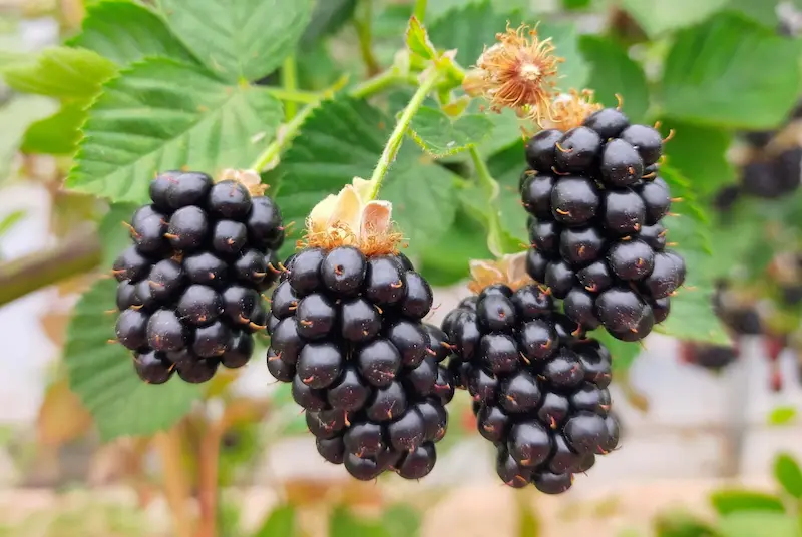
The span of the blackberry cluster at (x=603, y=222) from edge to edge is 1.8 centimeters.
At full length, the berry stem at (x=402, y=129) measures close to 1.9 centimeters.
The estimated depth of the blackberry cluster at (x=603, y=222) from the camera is 11.8 centimeters.
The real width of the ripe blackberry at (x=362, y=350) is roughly 2.7 centimeters.
